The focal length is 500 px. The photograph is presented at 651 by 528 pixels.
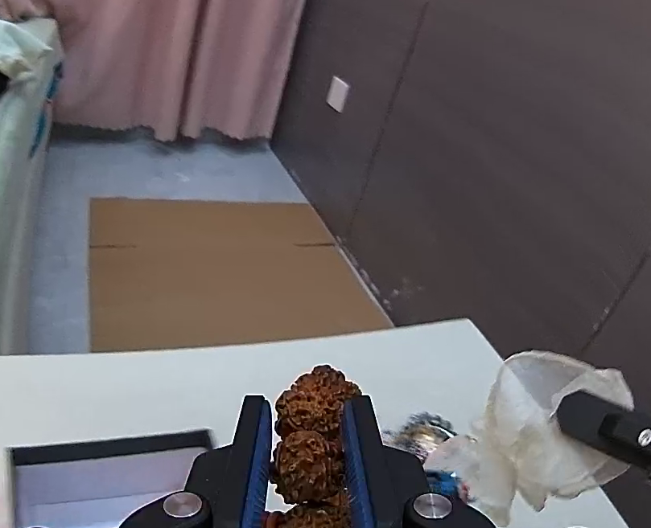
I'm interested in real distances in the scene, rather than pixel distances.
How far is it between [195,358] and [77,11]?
1417 millimetres

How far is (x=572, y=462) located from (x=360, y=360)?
24.4cm

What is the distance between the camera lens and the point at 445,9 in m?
0.999

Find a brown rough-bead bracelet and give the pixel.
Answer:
(312,460)

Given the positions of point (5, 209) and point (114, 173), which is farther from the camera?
point (114, 173)

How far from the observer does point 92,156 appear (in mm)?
1498

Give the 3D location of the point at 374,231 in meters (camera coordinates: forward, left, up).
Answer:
(1.275, -0.127, 0.083)

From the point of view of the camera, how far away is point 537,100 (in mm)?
804

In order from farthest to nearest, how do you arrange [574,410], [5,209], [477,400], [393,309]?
[393,309] → [5,209] → [477,400] → [574,410]

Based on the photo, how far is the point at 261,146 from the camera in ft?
6.248

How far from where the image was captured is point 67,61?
1350 mm

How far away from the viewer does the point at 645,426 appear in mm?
141

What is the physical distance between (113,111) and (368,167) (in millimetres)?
905

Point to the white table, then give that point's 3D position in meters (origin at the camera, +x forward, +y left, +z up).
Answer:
[107, 391], at (0.301, 0.145, -0.085)

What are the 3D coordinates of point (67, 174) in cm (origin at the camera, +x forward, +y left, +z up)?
(136.2, 78.9, 28.1)

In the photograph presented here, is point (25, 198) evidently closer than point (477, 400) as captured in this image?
No

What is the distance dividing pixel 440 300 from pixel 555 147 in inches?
16.45

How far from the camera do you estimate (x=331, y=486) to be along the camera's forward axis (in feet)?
0.359

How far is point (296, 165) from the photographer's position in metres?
1.679
